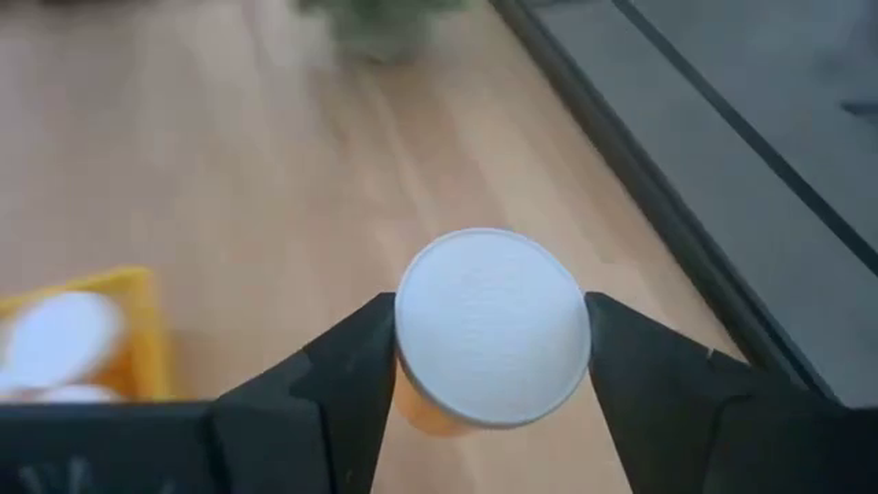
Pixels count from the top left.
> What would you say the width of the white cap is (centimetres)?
I'd estimate 4.2 cm.
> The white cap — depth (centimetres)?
The camera is 9.2 cm from the white cap.
